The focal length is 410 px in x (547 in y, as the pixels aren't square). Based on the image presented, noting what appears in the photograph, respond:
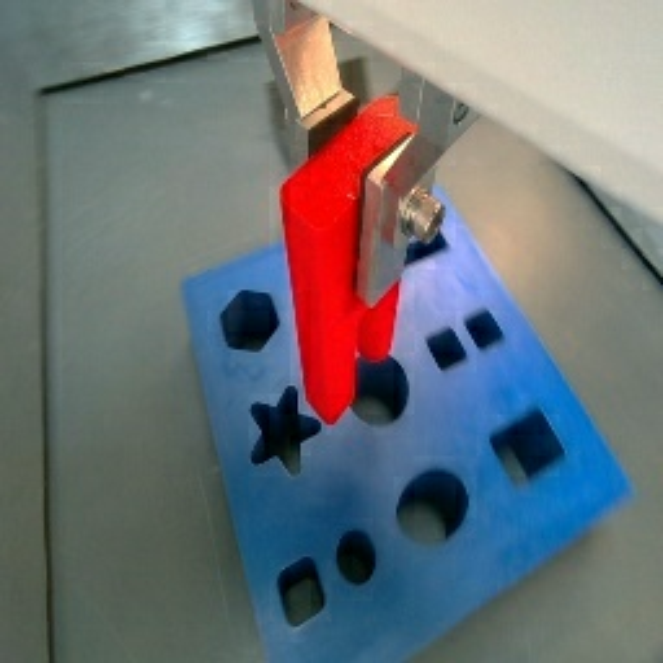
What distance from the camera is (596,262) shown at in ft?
1.279

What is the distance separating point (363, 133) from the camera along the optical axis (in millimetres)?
132

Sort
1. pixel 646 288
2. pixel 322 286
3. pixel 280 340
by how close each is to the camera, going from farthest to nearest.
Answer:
pixel 646 288
pixel 280 340
pixel 322 286

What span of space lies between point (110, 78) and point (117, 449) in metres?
0.381

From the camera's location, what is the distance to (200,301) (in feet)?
0.983

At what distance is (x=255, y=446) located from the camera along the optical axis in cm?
25.5

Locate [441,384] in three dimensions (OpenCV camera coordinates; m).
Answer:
(0.080, 0.026, 0.275)

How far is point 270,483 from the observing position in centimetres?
24.4

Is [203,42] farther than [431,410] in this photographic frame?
Yes

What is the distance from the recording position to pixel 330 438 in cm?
25.7

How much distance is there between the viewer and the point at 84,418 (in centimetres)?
31.1

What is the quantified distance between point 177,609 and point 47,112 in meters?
0.452

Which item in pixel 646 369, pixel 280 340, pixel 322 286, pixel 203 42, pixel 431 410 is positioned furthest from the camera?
pixel 203 42

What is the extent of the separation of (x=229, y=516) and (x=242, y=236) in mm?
200

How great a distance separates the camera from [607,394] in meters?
0.330

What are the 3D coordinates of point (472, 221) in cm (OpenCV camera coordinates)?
(15.1, -8.6, 40.9)

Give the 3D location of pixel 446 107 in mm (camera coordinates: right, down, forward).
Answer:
(29, -40, 94)

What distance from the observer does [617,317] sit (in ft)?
1.190

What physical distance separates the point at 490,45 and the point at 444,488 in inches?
9.17

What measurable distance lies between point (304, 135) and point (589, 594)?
290 mm

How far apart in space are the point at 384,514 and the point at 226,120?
0.383m

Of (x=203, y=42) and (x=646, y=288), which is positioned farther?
(x=203, y=42)

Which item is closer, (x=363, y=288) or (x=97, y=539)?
(x=363, y=288)
